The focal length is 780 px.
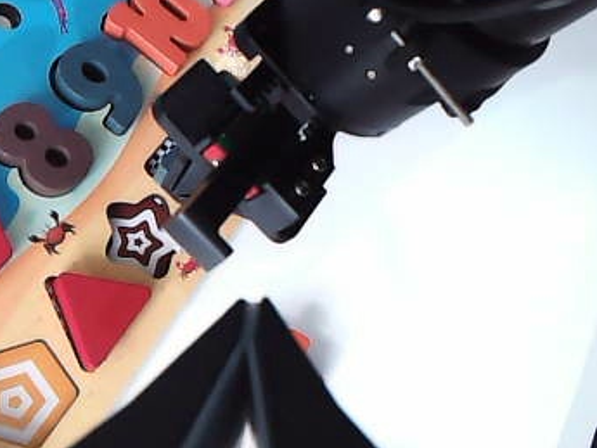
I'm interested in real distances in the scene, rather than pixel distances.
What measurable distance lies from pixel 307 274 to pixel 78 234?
0.110m

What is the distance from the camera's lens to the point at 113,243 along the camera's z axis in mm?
357

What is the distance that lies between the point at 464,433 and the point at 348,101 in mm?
213

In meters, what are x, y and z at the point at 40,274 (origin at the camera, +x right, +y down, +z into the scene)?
(-0.110, 0.021, 0.337)

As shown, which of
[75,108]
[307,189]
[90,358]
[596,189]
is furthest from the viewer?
[596,189]

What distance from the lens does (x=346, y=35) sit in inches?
7.73

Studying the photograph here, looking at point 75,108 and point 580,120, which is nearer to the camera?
point 75,108

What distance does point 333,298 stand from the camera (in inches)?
15.07

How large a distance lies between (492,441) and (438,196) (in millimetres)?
130

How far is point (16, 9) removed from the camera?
38.2 cm

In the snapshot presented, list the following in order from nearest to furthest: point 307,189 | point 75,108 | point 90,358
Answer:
point 307,189 → point 90,358 → point 75,108

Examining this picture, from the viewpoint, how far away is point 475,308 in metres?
0.398

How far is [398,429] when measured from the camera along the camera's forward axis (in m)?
0.361

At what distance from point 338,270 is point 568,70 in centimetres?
21.6

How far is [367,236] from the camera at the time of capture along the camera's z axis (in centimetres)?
40.4

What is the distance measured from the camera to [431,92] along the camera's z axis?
0.659 ft

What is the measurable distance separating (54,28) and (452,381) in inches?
10.17

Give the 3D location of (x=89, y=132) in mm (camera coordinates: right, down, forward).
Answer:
(-99, -43, 370)

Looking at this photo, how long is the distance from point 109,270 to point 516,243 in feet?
0.701

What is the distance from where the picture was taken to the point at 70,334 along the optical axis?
1.091ft

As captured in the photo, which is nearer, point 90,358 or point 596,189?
point 90,358

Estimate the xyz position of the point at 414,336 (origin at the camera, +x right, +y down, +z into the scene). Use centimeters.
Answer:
(5.6, 5.5, 38.4)

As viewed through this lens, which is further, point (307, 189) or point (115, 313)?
point (115, 313)
